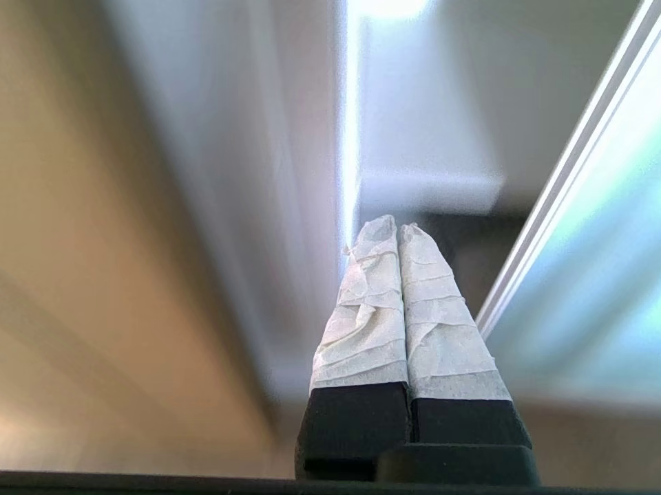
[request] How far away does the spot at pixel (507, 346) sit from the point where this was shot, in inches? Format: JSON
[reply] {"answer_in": 28.7}
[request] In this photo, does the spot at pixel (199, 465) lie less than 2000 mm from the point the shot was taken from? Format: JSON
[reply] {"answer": true}
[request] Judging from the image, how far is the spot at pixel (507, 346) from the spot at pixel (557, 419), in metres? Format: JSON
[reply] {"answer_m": 0.330}
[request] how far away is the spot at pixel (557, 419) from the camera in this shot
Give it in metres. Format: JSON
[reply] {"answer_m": 0.916}
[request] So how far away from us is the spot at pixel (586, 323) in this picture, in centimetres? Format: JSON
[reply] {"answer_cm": 65.1}
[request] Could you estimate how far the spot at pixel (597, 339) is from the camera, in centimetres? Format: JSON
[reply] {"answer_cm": 68.5}
